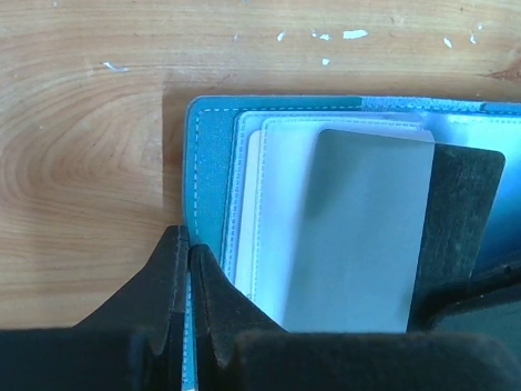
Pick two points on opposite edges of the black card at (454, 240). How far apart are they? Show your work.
Physical size ≈ 1.8 cm
Edge pixels: (422, 235), (479, 244)
Size in the image = √((479 − 422)² + (244 − 235)²) = 58 px
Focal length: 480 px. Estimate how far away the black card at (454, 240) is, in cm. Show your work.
Depth = focal length × physical size ÷ size in the image = 480 × 1.8 ÷ 58 = 14.9 cm
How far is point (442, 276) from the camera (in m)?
0.15
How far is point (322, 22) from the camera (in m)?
0.15
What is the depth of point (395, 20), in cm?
15.9
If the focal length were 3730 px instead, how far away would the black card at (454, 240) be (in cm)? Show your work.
Depth = focal length × physical size ÷ size in the image = 3730 × 1.8 ÷ 58 = 115.8 cm
